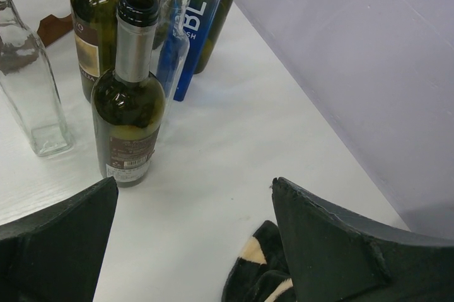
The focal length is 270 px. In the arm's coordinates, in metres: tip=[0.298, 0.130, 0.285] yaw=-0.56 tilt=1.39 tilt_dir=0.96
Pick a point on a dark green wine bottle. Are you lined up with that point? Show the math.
Dark green wine bottle: pixel (93, 12)
Spot straight below the gripper: (140, 252)
Error right in the image ≈ -0.096 m
Error up in the image ≈ 0.232 m
Image right, in the arm's axes = (cos(yaw), sin(yaw)) = (cos(-0.56), sin(-0.56)) = (0.847, -0.531)
Image up, in the arm's axes = (-sin(yaw), cos(yaw)) = (0.531, 0.847)
Move = error right × image right + error up × image up = -0.096 × (0.847, -0.531) + 0.232 × (0.531, 0.847) = (0.042, 0.247) m
Goal = tip + move = (0.298, 0.130) + (0.042, 0.247) = (0.340, 0.377) m
Length of the move = √(0.042² + 0.247²) = 0.251 m
Lined up (within 0.02 m)? 0.251 ≥ 0.02, so no
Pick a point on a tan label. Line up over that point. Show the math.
Tan label: pixel (87, 47)
Spot straight below the gripper: (140, 252)
Error right in the image ≈ -0.104 m
Error up in the image ≈ 0.226 m
Image right, in the arm's axes = (cos(yaw), sin(yaw)) = (cos(-0.56), sin(-0.56)) = (0.847, -0.531)
Image up, in the arm's axes = (-sin(yaw), cos(yaw)) = (0.531, 0.847)
Move = error right × image right + error up × image up = -0.104 × (0.847, -0.531) + 0.226 × (0.531, 0.847) = (0.032, 0.247) m
Goal = tip + move = (0.298, 0.130) + (0.032, 0.247) = (0.330, 0.377) m
Length of the move = √(0.032² + 0.247²) = 0.249 m
Lined up before the move (within 0.02 m)? 0.249 ≥ 0.02, so no
